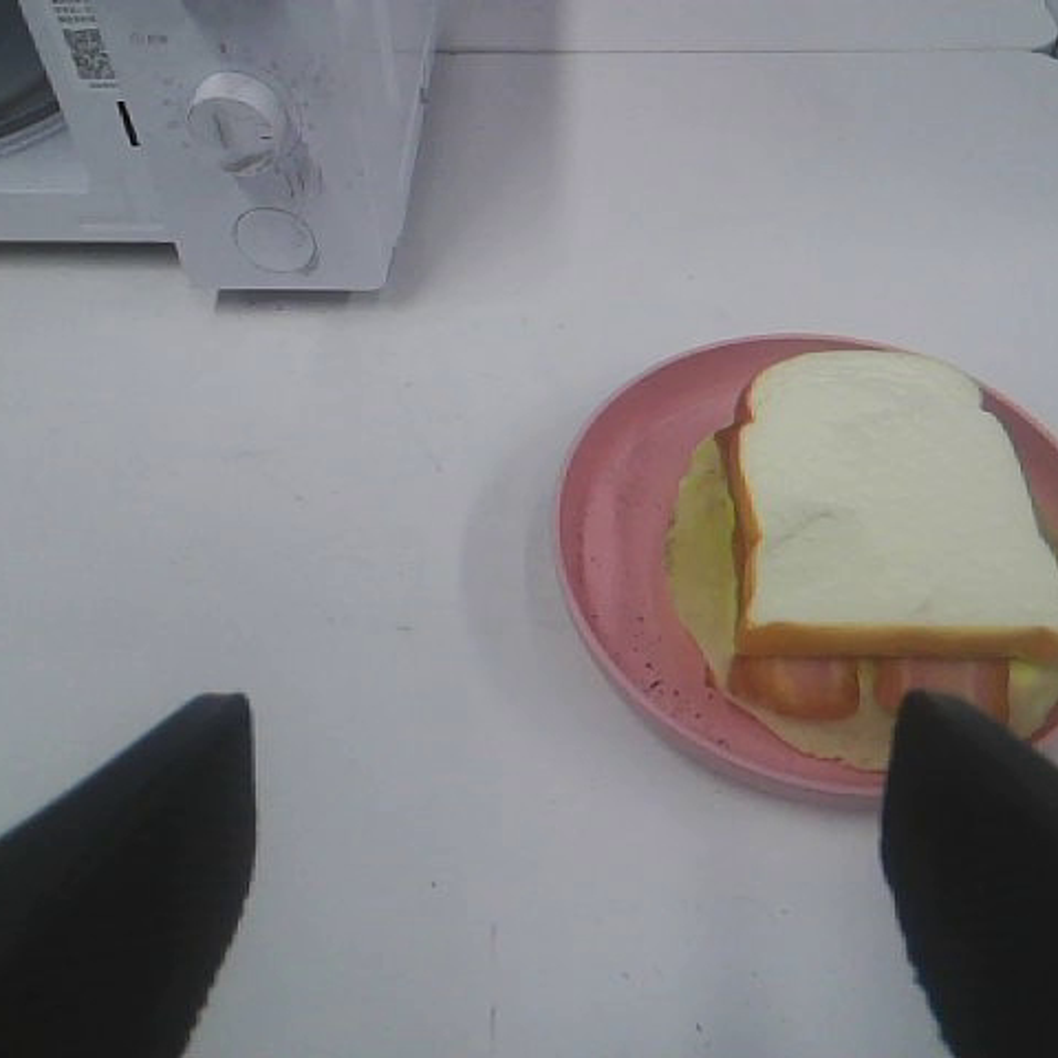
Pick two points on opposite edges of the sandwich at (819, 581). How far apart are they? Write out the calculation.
Actual size ≈ 12.8 cm
Edges: (693, 633), (1030, 496)
Size in pixels = √((1030 - 693)² + (633 - 496)²) = 364 px
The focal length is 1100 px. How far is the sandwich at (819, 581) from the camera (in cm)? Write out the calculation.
Distance = focal length × actual size / size in pixels = 1100 × 12.8 / 364 = 38.7 cm
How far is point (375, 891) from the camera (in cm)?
35.9
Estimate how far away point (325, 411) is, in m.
0.496
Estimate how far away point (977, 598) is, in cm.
36.7
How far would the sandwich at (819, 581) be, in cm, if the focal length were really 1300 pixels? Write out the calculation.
Distance = focal length × actual size / size in pixels = 1300 × 12.8 / 364 = 45.7 cm
